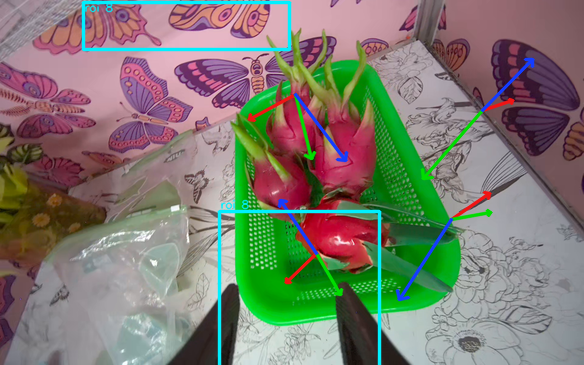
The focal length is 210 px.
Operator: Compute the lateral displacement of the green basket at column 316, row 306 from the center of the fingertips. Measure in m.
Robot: right: 0.034 m
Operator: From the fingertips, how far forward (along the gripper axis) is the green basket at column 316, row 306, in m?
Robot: roughly 0.092 m
